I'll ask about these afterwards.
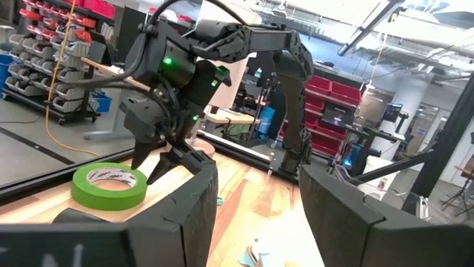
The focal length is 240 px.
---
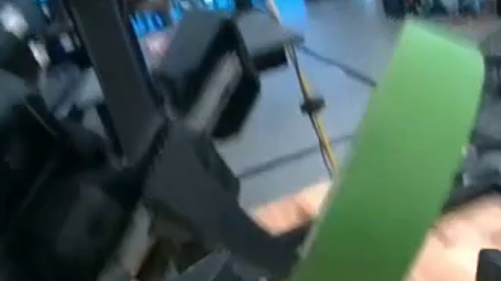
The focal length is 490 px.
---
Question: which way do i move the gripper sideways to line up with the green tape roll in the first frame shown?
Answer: left

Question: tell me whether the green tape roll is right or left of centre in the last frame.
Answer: right

